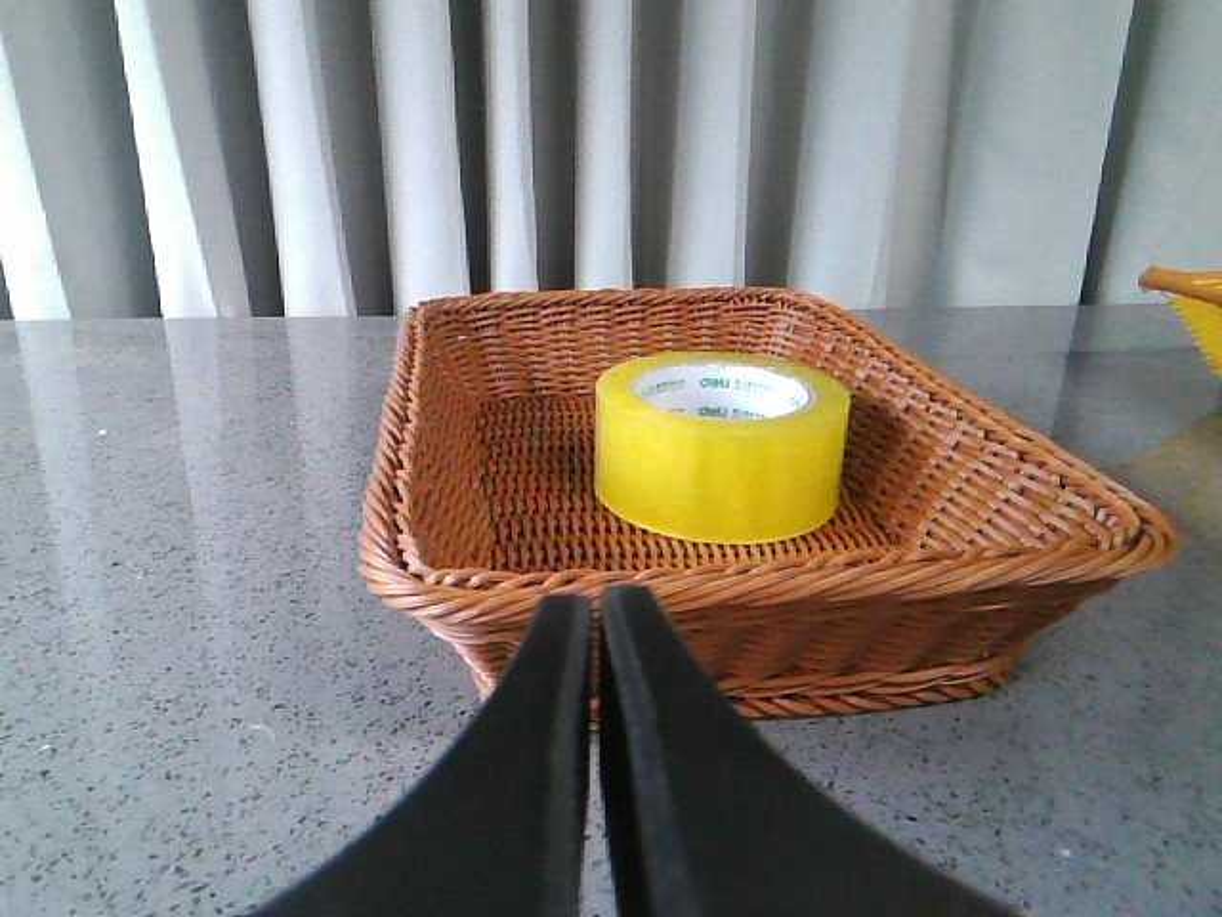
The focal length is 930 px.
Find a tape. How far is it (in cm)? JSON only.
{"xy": [718, 447], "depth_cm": 36.6}
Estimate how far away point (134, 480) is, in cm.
45.8
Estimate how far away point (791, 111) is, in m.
0.734
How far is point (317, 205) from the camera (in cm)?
72.3
